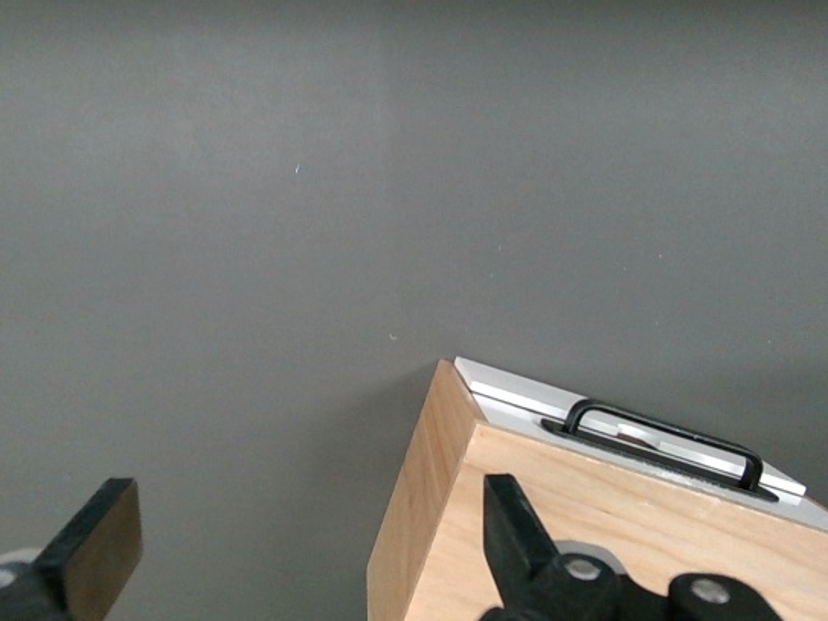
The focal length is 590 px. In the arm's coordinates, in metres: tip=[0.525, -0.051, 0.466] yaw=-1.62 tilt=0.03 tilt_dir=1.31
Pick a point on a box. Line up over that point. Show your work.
Box: pixel (574, 528)
Going straight down, the gripper lands at: (355, 314)
Offset right in the picture ≈ 0.164 m
Offset up in the picture ≈ -0.139 m
Picture right, in the arm's axes = (cos(yaw), sin(yaw)) = (cos(-1.62), sin(-1.62)) = (-0.049, -0.999)
Picture up, in the arm's axes = (-sin(yaw), cos(yaw)) = (0.999, -0.049)
Move = offset right · picture right + offset up · picture up = 0.164 · (-0.049, -0.999) + (-0.139) · (0.999, -0.049) = (-0.147, -0.157) m
New position = tip + move = (0.525, -0.051) + (-0.147, -0.157) = (0.378, -0.208) m
Length of the move = √((-0.147)² + (-0.157)²) = 0.215 m
Already lined up (within 0.02 m)? 0.215 ≥ 0.02, so no
